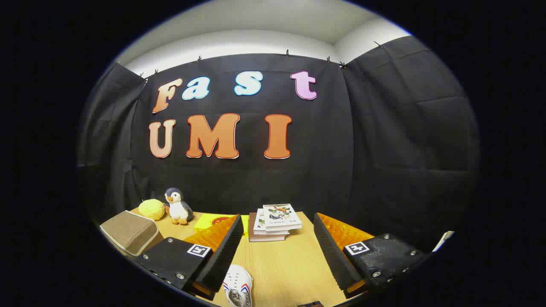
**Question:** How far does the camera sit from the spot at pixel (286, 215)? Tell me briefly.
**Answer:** The z-distance from the camera to the spot at pixel (286, 215) is 545 millimetres.

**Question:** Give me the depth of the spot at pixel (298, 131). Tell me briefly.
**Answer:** The distance between the lens and the spot at pixel (298, 131) is 856 millimetres.

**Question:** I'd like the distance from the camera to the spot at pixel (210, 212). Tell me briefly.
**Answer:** From where the picture was taken, the spot at pixel (210, 212) is about 804 millimetres away.

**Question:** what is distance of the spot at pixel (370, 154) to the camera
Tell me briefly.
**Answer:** The estimated depth of the spot at pixel (370, 154) from the camera is 768 millimetres.

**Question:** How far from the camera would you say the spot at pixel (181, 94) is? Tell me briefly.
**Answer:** The spot at pixel (181, 94) appears at a camera distance of 750 millimetres.

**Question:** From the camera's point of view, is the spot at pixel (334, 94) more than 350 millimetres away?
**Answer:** yes

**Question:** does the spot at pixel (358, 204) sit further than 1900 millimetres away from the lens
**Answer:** no

